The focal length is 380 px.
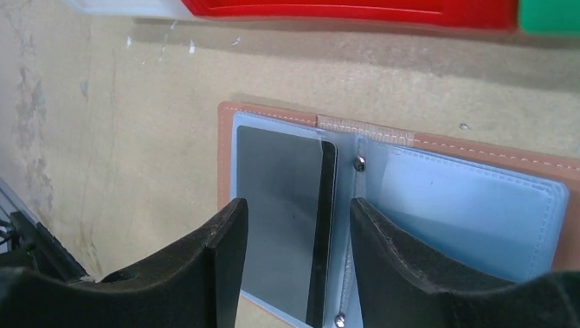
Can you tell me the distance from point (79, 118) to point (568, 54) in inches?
13.58

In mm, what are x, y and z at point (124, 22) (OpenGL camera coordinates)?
(-112, 95, -256)

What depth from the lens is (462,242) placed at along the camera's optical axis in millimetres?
122

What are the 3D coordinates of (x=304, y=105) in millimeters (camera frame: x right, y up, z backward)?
(6, 26, -166)

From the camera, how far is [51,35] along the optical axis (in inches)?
13.47

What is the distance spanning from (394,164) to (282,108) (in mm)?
62

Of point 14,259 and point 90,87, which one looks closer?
point 90,87

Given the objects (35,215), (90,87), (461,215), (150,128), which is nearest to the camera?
(461,215)

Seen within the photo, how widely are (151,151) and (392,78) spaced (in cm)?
17.8

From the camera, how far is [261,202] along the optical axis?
177mm

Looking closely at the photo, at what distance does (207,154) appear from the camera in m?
0.216

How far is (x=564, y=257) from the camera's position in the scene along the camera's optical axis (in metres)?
0.109

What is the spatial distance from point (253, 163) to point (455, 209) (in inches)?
3.59

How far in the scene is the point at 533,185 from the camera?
0.107 metres

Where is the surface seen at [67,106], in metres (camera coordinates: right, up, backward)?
(-0.200, 0.052, -0.342)

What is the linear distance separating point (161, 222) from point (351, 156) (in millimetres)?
166

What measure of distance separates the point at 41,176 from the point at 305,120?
376 millimetres

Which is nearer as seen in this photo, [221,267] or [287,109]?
[221,267]

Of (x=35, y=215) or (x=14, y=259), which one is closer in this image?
(x=14, y=259)

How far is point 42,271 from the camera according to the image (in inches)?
16.09

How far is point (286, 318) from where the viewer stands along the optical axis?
17.8cm

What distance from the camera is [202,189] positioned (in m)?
0.224

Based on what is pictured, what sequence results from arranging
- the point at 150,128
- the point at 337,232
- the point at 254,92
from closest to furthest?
the point at 337,232 < the point at 254,92 < the point at 150,128
